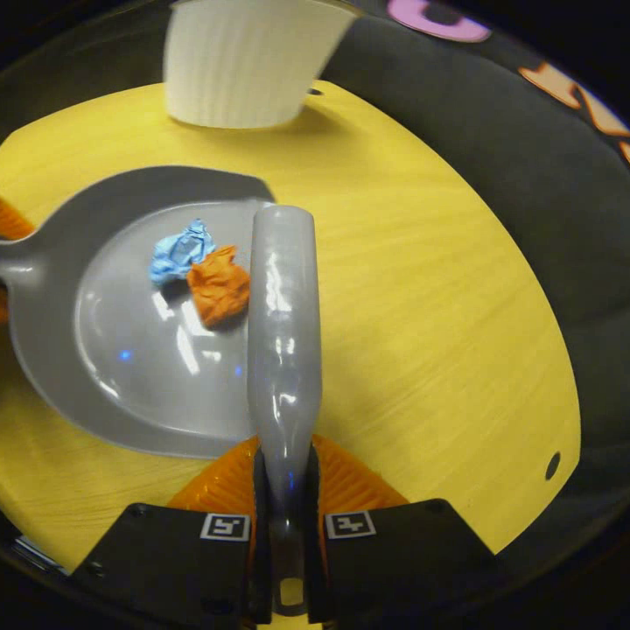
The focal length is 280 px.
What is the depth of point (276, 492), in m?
0.095
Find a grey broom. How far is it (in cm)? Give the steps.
Location: (284, 324)
Edge pixels: (249, 410), (318, 410)
Size in the image = 318 - 249 = 69 px
Real size ~ 2.9 cm
Depth = focal length * real size / size in the image = 280 * 2.9 / 69 = 11.8 cm
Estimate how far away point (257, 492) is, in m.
0.084
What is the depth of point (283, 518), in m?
0.087
